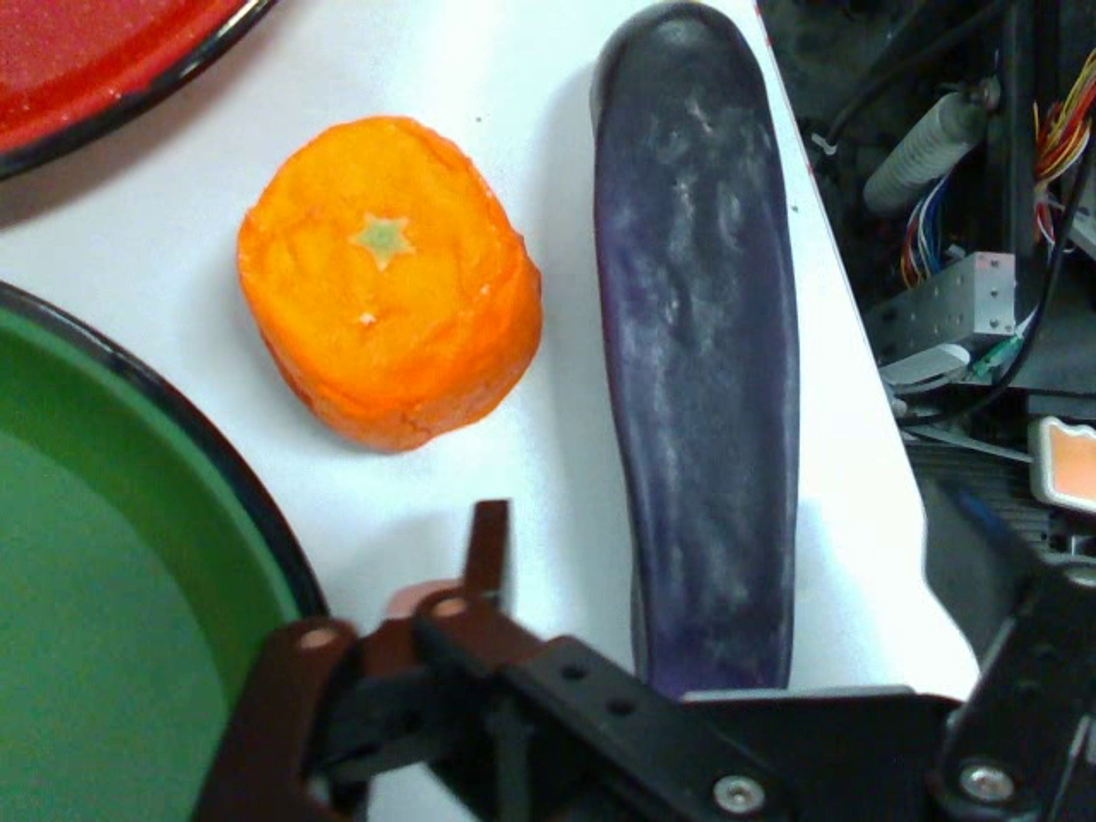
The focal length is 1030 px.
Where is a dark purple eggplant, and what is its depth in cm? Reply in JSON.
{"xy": [690, 218], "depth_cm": 21.1}
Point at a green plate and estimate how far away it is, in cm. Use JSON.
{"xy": [149, 557], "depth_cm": 21.2}
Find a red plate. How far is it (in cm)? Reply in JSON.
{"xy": [86, 67], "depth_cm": 22.5}
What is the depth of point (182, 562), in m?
0.209
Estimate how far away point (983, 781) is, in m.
0.094
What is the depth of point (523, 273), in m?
0.193
